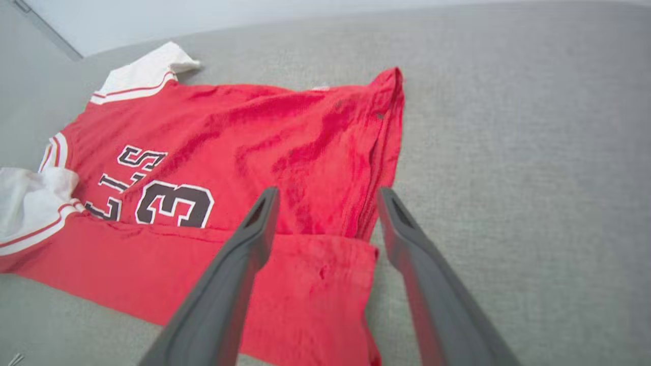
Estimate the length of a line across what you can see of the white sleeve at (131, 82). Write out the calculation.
Real size: about 15.6 cm
Edge pixels: (92, 103), (187, 54)
Apparent size = sqrt((187 - 92)^2 + (103 - 54)^2) = 107 px
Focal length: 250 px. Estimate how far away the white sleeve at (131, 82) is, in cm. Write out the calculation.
Distance = focal length * real size / apparent size = 250 * 15.6 / 107 = 36.4 cm
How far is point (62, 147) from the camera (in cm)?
30.3
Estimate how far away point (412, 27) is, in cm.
29.9
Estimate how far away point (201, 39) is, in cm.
41.3
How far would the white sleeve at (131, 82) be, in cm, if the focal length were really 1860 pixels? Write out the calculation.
Distance = focal length * real size / apparent size = 1860 * 15.6 / 107 = 271.2 cm
